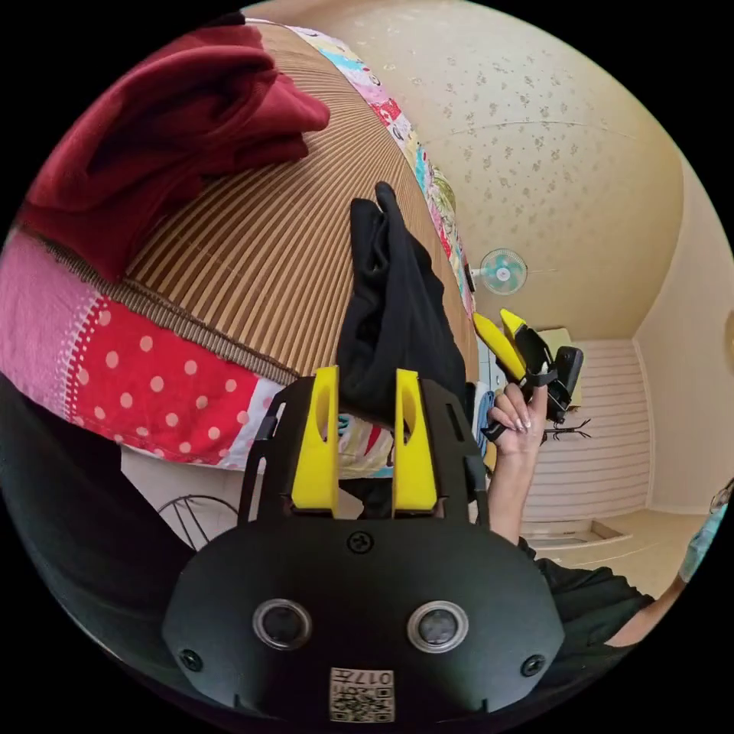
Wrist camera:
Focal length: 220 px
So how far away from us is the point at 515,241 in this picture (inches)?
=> I'd estimate 55.8 inches.
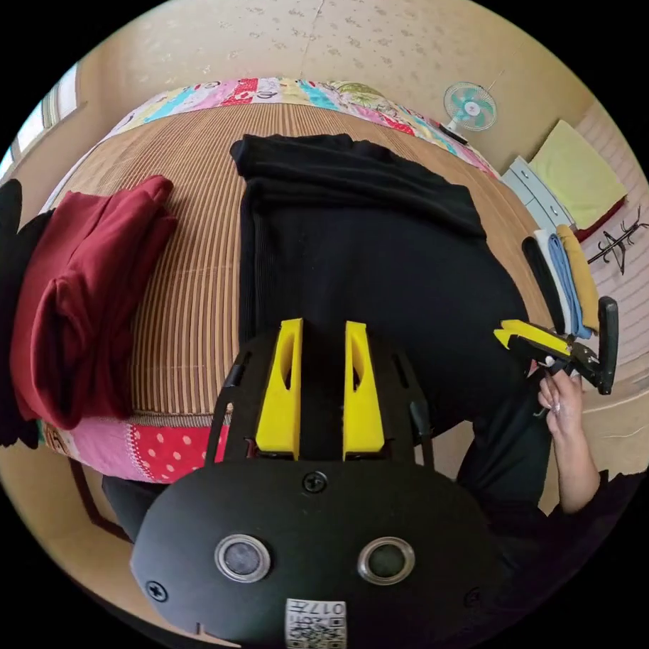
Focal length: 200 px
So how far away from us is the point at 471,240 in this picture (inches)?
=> I'd estimate 12.0 inches.
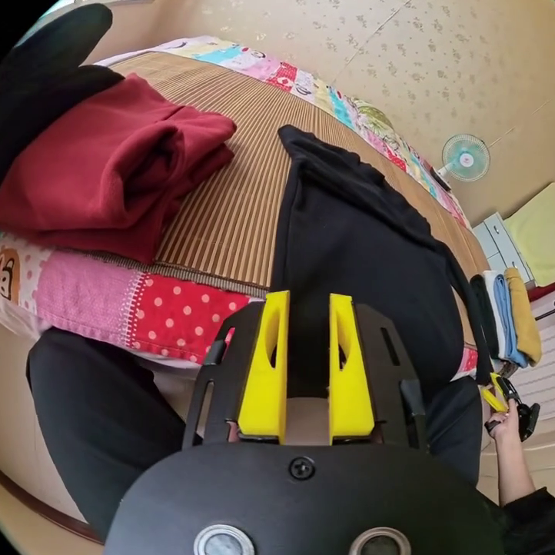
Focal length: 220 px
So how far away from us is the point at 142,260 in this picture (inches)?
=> I'd estimate 8.3 inches.
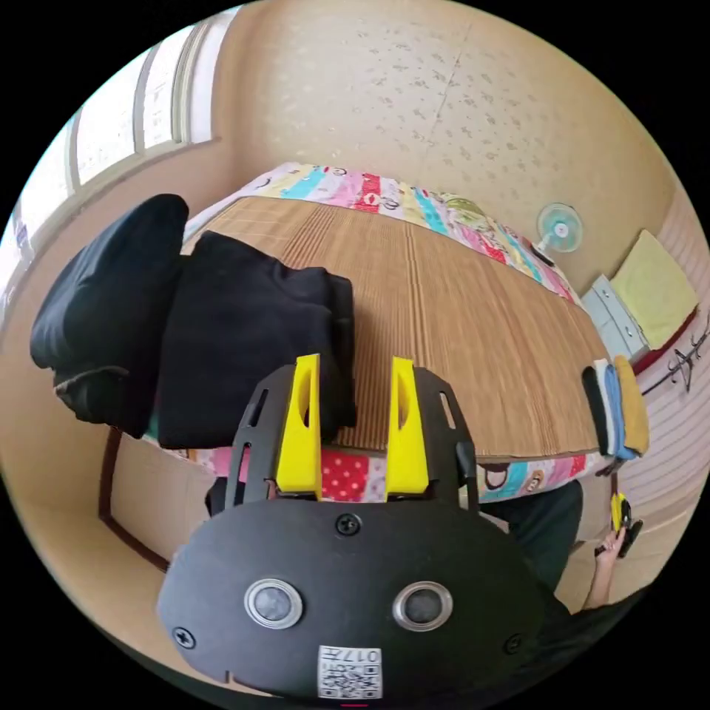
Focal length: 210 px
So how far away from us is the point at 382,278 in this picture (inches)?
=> I'd estimate 20.1 inches.
